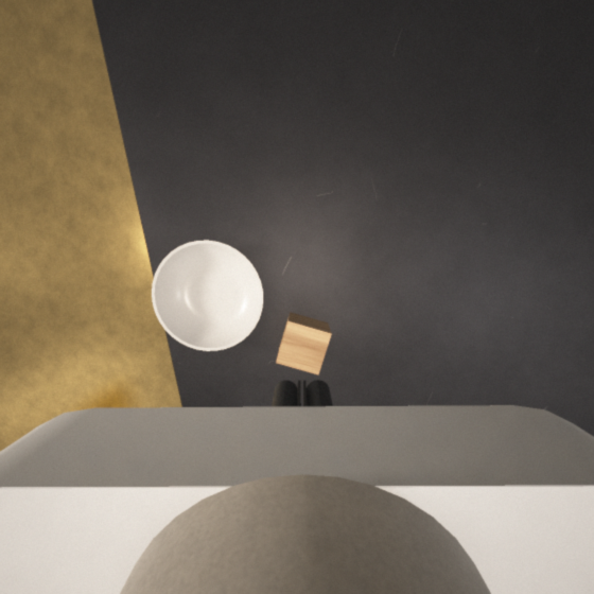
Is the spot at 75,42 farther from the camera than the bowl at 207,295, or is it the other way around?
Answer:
The spot at 75,42
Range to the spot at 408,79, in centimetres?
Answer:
Approximately 31.1 centimetres
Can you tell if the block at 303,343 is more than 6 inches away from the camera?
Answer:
Yes
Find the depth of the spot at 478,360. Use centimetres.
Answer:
Approximately 35.7 centimetres
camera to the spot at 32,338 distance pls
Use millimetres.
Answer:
Approximately 1273 millimetres
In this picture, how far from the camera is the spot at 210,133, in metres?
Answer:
Approximately 0.322 metres
